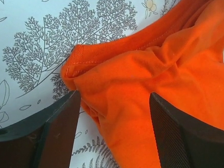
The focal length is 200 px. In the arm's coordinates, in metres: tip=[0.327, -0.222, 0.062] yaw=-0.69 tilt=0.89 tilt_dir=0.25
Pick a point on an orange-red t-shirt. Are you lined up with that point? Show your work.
Orange-red t-shirt: at (169, 79)
Spot straight below the gripper: (101, 90)
Offset right in the image: about 0.081 m
Offset up in the image: about -0.002 m
Image right, in the arm's axes = (cos(yaw), sin(yaw)) = (cos(-0.69), sin(-0.69)) = (0.771, -0.637)
Image up, in the arm's axes = (-sin(yaw), cos(yaw)) = (0.637, 0.771)
Move = offset right * image right + offset up * image up = 0.081 * (0.771, -0.637) + (-0.002) * (0.637, 0.771) = (0.061, -0.053) m
Goal = tip + move = (0.327, -0.222) + (0.061, -0.053) = (0.388, -0.275) m
Distance to move = sqrt(0.061^2 + (-0.053)^2) = 0.081 m
Lined up (within 0.02 m)? 0.081 >= 0.02, so no
